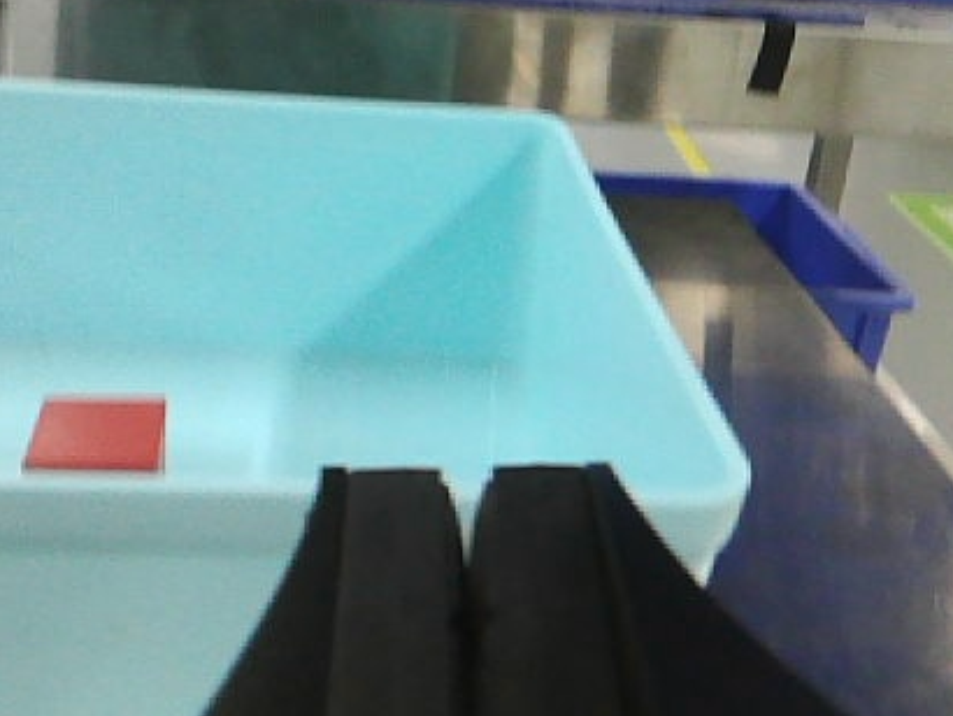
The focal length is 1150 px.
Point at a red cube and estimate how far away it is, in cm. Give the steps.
Location: (96, 431)
Endpoints: (33, 434), (166, 434)
Apparent size = 166 - 33 = 133 px
Real size ~ 3.6 cm
Distance = focal length * real size / apparent size = 1150 * 3.6 / 133 = 31.1 cm
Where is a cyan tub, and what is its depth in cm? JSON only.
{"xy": [184, 212], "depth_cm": 42.6}
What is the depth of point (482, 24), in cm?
61.1
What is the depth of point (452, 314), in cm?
45.1
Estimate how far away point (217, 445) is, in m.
0.390
